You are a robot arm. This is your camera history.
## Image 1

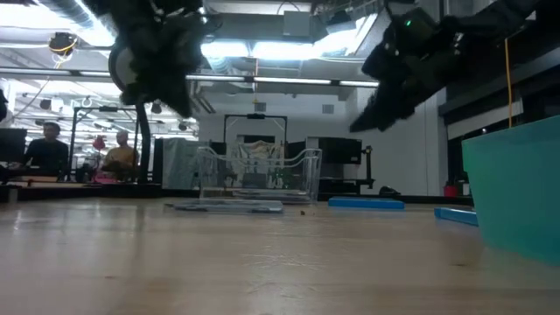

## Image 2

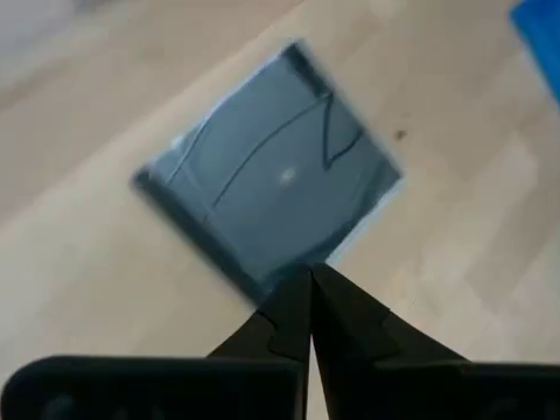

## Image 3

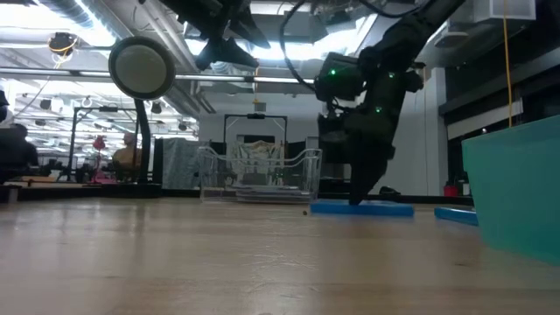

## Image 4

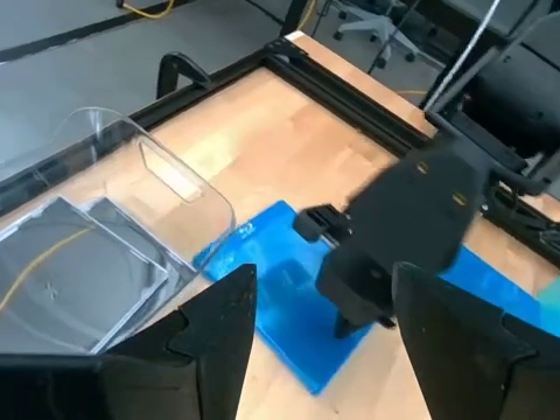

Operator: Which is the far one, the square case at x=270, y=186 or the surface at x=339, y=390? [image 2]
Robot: the square case at x=270, y=186
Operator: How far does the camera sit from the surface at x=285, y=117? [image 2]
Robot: 25.5cm
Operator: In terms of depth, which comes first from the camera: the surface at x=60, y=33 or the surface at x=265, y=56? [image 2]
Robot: the surface at x=60, y=33
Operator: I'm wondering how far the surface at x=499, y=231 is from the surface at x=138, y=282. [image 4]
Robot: 52.9cm
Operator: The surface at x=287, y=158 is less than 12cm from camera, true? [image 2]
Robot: no
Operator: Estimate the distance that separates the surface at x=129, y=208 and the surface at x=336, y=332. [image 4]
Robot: 24.9cm
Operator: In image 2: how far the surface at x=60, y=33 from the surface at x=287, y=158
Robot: 15.1cm
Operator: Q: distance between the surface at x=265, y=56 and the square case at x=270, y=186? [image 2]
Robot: 8.7cm
